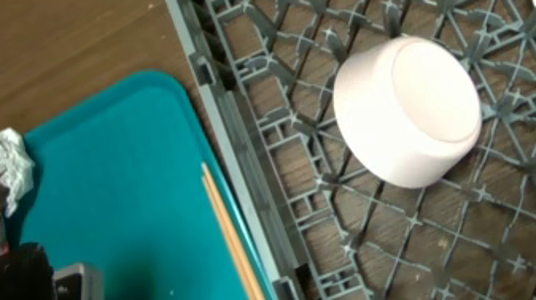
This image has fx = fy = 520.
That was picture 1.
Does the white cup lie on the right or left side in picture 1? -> right
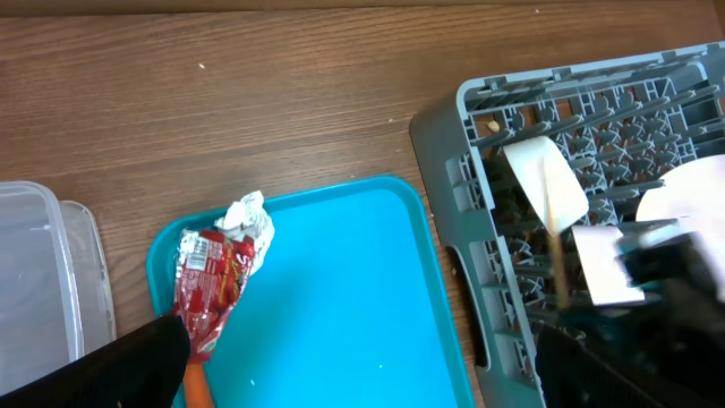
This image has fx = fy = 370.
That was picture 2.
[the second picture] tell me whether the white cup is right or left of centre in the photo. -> right
